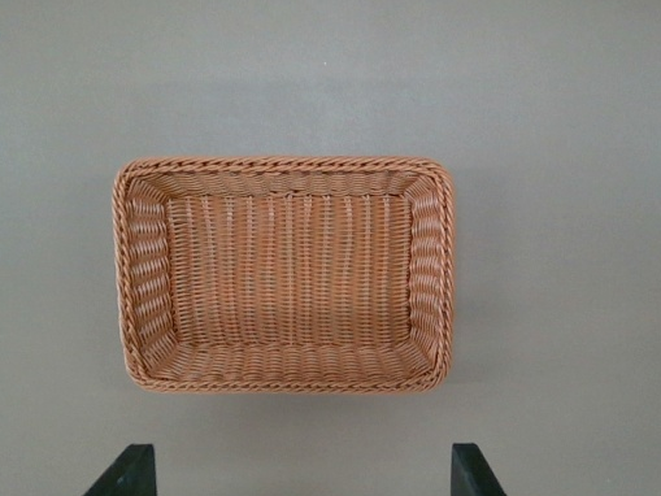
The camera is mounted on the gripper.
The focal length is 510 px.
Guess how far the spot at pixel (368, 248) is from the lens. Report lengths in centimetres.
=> Approximately 57.0 centimetres.
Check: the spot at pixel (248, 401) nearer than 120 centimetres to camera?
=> yes
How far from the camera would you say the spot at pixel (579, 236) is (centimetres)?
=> I'd say 57.1 centimetres.
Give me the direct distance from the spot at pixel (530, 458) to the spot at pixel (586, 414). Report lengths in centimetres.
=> 8.6 centimetres
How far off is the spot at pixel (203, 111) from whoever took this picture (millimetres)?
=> Approximately 562 millimetres.
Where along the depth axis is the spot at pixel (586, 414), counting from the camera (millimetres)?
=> Approximately 592 millimetres.
